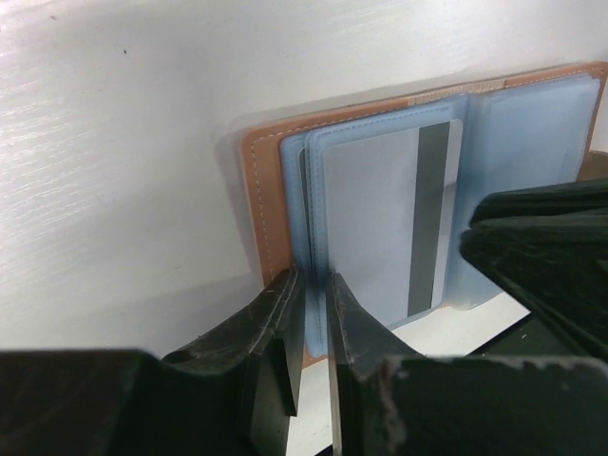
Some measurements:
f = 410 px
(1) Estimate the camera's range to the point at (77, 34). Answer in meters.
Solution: 0.103 m
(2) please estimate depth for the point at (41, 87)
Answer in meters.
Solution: 0.104 m
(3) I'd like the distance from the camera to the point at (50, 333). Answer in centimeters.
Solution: 12.8 cm
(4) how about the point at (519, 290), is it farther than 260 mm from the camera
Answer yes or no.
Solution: no
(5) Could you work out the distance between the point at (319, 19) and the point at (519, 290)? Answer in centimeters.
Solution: 10.0 cm
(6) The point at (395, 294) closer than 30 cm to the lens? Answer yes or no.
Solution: yes
